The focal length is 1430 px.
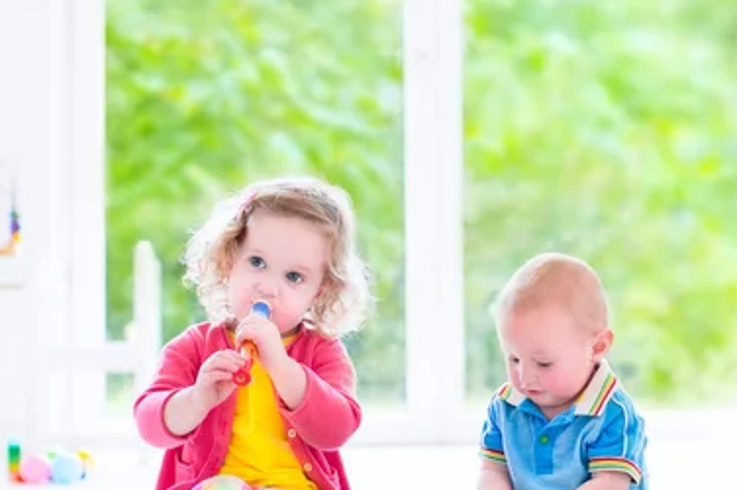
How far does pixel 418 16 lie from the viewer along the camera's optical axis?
3.90 metres

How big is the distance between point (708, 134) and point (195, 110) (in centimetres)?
141

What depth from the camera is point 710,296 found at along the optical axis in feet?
12.9

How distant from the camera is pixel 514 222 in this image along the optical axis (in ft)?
12.8

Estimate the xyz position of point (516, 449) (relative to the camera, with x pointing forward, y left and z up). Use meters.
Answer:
(1.59, -0.17, -0.23)

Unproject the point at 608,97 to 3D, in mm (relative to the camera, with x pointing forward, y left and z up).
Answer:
(3947, -663, 408)

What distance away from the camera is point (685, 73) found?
3.97 m

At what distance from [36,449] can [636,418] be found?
187 centimetres

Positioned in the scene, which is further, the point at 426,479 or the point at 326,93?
the point at 326,93

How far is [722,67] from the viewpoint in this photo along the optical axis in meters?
3.96

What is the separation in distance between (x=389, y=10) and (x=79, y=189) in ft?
3.18

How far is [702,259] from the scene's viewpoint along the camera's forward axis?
3.94m

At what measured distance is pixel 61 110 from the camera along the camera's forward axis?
3.81m

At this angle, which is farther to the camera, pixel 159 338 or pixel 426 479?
pixel 159 338

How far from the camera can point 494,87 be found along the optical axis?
3939 millimetres

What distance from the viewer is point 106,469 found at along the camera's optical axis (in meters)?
3.14

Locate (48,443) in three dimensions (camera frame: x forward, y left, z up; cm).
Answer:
(336, 76, -47)

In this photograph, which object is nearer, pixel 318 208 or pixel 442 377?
pixel 318 208

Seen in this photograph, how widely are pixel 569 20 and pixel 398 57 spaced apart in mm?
486

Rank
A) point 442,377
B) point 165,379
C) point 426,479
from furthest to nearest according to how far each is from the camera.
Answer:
1. point 442,377
2. point 426,479
3. point 165,379

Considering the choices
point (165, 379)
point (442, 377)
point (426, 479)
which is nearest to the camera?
point (165, 379)

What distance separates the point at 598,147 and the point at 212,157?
3.47 feet

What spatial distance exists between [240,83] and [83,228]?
1.89ft
